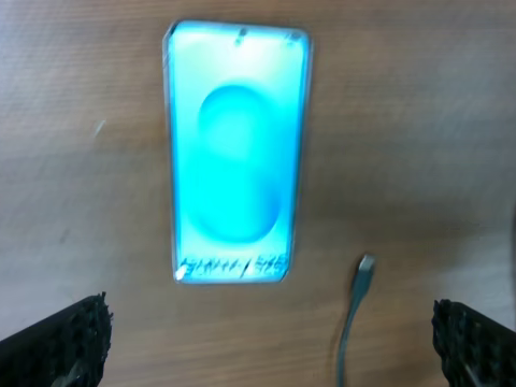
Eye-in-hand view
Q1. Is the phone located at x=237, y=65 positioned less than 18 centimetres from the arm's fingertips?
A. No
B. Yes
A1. B.

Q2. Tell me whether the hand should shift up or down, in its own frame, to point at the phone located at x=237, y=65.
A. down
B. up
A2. B.

